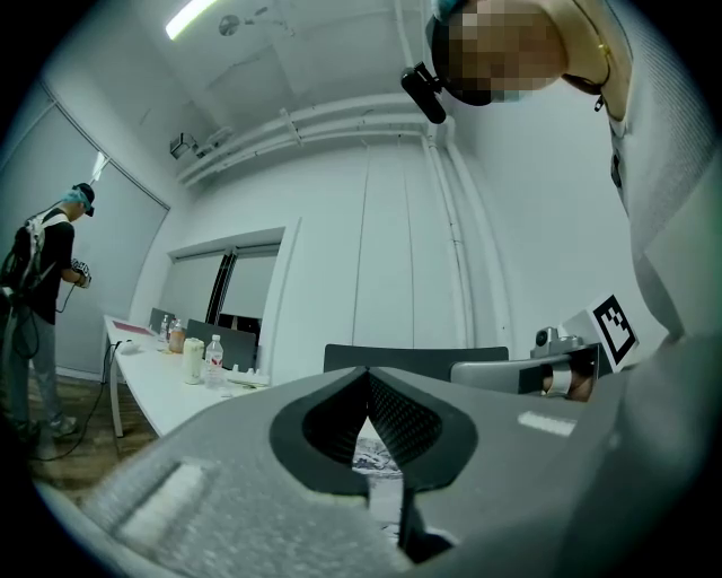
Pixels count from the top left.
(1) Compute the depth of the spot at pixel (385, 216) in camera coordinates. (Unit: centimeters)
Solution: 105.6 centimeters
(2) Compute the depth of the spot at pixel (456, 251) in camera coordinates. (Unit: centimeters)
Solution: 82.5 centimeters
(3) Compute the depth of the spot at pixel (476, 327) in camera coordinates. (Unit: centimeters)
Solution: 75.8 centimeters
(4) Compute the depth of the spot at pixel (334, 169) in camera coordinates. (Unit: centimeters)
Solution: 132.1 centimeters
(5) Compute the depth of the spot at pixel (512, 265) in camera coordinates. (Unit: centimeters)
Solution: 82.6 centimeters
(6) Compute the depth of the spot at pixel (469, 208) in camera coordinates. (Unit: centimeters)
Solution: 97.7 centimeters
